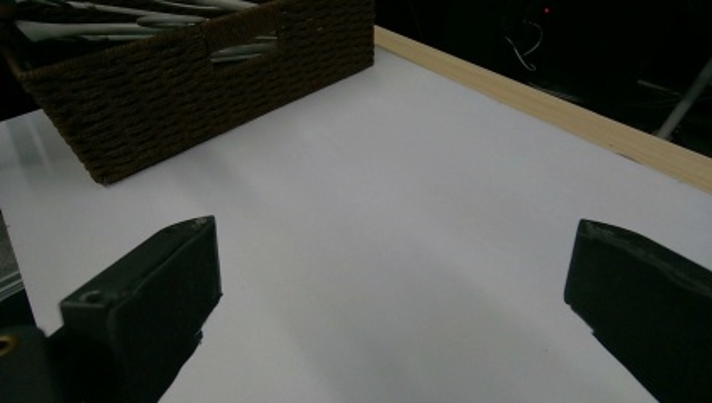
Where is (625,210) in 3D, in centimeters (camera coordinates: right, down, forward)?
(24.7, 0.9, 33.1)

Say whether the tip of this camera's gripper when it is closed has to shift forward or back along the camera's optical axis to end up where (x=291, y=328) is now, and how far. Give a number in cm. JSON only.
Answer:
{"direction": "forward", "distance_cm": 15.3}

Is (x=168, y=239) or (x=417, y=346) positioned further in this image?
(x=417, y=346)

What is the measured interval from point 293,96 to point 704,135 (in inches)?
71.17

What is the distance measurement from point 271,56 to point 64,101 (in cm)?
20.2

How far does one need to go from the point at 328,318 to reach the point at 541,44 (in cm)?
172.5

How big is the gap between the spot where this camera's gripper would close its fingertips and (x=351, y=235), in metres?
0.210

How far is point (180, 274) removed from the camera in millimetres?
71

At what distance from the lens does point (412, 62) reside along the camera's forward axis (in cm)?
53.8

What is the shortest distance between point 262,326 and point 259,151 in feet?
0.669

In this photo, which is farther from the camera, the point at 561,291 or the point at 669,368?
the point at 561,291

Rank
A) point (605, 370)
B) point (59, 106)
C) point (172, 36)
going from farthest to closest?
point (172, 36) → point (59, 106) → point (605, 370)

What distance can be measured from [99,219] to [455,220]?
33.2 cm

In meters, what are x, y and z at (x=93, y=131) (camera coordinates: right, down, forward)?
(-0.244, -0.065, 0.337)

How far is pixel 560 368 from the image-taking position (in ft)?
0.787

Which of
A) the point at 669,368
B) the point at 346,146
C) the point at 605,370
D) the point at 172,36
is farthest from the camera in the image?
the point at 346,146

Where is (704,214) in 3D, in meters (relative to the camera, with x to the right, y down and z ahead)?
(0.313, 0.012, 0.325)

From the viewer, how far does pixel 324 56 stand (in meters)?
0.463

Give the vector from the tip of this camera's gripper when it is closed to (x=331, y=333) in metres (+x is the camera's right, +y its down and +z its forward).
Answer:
(-0.026, 0.088, 0.149)

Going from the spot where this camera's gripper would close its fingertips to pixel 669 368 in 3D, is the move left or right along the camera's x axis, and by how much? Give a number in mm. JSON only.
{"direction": "right", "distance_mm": 48}

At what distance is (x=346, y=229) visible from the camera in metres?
0.326

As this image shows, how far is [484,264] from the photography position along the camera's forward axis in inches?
11.67

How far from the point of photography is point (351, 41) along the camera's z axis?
1.573 ft

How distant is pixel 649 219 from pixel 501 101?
23.8cm

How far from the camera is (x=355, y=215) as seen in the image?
1.104ft

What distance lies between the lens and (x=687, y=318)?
62 millimetres

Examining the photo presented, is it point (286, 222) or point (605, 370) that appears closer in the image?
point (605, 370)
